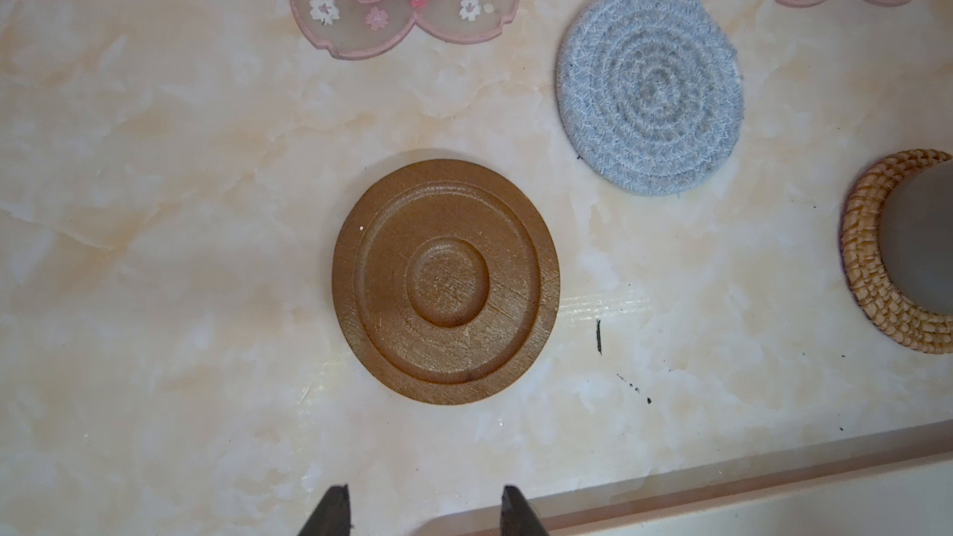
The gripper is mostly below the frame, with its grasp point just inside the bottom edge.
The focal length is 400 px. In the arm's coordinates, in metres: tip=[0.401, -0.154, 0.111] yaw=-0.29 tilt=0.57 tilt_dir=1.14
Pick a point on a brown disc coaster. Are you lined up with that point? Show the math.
Brown disc coaster: at (444, 279)
Going straight down, the gripper lands at: (401, 410)
Error right in the image: about 0.020 m
Error up in the image: about 0.058 m
Image right, in the arm's axes = (cos(yaw), sin(yaw)) = (cos(-0.29), sin(-0.29)) = (0.958, -0.286)
Image up, in the arm's axes = (-sin(yaw), cos(yaw)) = (0.286, 0.958)
Move = error right * image right + error up * image up = 0.020 * (0.958, -0.286) + 0.058 * (0.286, 0.958) = (0.036, 0.050) m
Goal = tip + move = (0.401, -0.154) + (0.036, 0.050) = (0.437, -0.104) m
Length of the move = sqrt(0.036^2 + 0.050^2) = 0.062 m
Lined up (within 0.02 m)? 0.062 >= 0.02, so no
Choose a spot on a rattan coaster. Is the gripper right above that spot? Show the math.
Rattan coaster: at (863, 293)
Going straight down, the gripper lands at: (401, 410)
Error right in the image: about 0.253 m
Error up in the image: about 0.051 m
Image right, in the arm's axes = (cos(yaw), sin(yaw)) = (cos(-0.29), sin(-0.29)) = (0.958, -0.286)
Image up, in the arm's axes = (-sin(yaw), cos(yaw)) = (0.286, 0.958)
Move = error right * image right + error up * image up = 0.253 * (0.958, -0.286) + 0.051 * (0.286, 0.958) = (0.257, -0.024) m
Goal = tip + move = (0.401, -0.154) + (0.257, -0.024) = (0.658, -0.178) m
Length of the move = sqrt(0.257^2 + (-0.024)^2) = 0.258 m
Lined up (within 0.02 m)? 0.258 >= 0.02, so no
